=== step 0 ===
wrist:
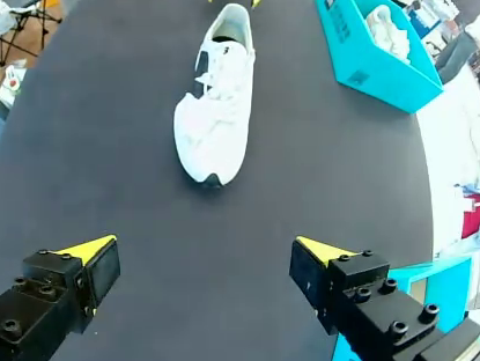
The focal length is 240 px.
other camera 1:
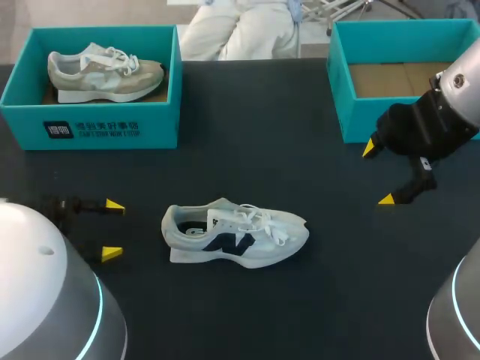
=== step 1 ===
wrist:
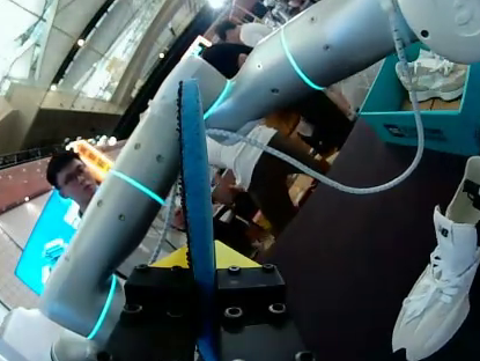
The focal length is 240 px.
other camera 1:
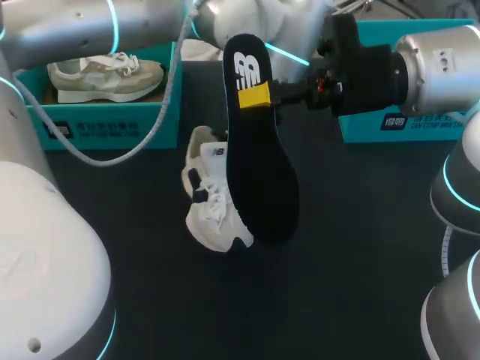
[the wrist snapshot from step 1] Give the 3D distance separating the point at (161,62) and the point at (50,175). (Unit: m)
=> Looks like 6.882 m.
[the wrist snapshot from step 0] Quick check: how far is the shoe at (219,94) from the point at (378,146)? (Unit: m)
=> It's about 0.386 m.
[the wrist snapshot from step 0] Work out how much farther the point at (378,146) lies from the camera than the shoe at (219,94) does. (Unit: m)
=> Looks like 0.167 m.
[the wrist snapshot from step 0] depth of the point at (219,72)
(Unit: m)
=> The camera is 0.325 m from the point at (219,72).
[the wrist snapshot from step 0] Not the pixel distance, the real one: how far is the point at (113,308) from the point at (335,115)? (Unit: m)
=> Best guess: 0.520 m.
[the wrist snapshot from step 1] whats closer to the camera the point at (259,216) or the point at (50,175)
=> The point at (50,175), it seems.
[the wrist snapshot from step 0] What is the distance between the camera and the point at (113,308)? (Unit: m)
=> Somewhere near 0.274 m.
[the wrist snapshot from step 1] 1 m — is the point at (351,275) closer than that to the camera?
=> Yes
